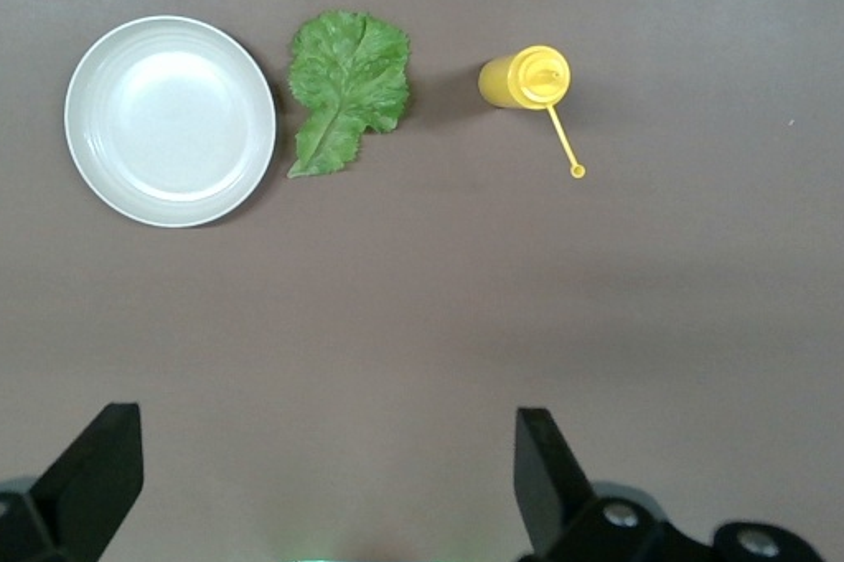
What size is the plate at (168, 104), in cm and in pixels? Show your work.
Physical size ≈ 19.8 cm
Opposite edges: (169, 17), (169, 226)
Size in the image = 226 - 17 = 209 px
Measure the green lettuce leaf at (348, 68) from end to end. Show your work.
Physical size ≈ 14.1 cm
Opposite edges: (348, 12), (348, 162)
Size in the image = 162 - 12 = 150 px
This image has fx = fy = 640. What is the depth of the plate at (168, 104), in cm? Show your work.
Distance = focal length · physical size / size in the image = 640 · 19.8 / 209 = 60.6 cm
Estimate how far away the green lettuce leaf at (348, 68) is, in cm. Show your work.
Distance = focal length · physical size / size in the image = 640 · 14.1 / 150 = 60.2 cm
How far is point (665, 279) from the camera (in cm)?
64.5
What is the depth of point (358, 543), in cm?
68.9
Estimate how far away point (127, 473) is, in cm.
14.2
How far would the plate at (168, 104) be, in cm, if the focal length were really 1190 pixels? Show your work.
Distance = focal length · physical size / size in the image = 1190 · 19.8 / 209 = 112.7 cm
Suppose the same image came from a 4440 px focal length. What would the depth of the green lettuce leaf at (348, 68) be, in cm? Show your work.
Distance = focal length · physical size / size in the image = 4440 · 14.1 / 150 = 417.4 cm
